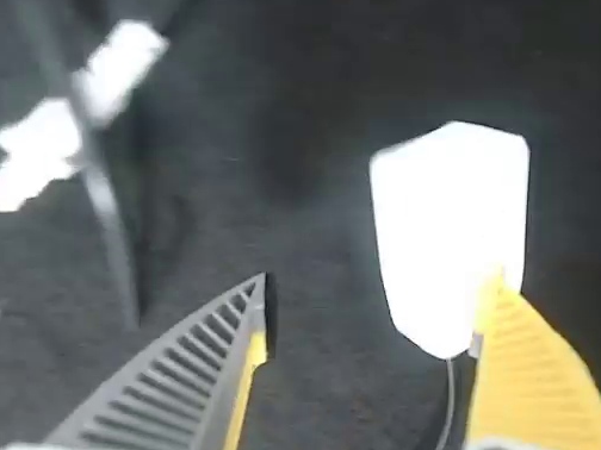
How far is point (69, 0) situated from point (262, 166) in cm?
5.7

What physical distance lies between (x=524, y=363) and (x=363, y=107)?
0.066 m

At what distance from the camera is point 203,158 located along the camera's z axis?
135mm

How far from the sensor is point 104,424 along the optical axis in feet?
0.276

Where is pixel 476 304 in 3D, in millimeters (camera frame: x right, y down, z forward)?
(37, 17, 116)

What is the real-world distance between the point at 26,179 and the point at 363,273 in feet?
0.279

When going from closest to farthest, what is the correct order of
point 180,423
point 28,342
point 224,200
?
point 180,423 → point 224,200 → point 28,342

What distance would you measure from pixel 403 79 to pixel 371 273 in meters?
0.052

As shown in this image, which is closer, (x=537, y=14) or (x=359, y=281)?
(x=537, y=14)

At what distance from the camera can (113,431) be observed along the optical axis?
8.3 centimetres

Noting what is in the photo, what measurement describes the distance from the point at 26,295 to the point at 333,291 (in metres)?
0.086

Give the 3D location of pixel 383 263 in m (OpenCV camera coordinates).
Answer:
(0.022, 0.010, 0.145)

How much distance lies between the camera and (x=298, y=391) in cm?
16.4

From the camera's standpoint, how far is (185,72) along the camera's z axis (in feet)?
0.413

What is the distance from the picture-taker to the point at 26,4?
121 millimetres

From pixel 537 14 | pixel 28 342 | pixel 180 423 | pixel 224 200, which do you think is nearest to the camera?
pixel 180 423

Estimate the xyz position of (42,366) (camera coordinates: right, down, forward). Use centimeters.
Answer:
(-7.7, 4.2, 16.3)

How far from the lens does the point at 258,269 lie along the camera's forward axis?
147mm

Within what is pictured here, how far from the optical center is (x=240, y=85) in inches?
4.99

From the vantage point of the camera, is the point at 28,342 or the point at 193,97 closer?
the point at 193,97

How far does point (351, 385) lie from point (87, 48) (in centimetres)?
11.6

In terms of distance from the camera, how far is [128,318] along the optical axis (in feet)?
0.505

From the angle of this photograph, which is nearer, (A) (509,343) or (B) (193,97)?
(A) (509,343)
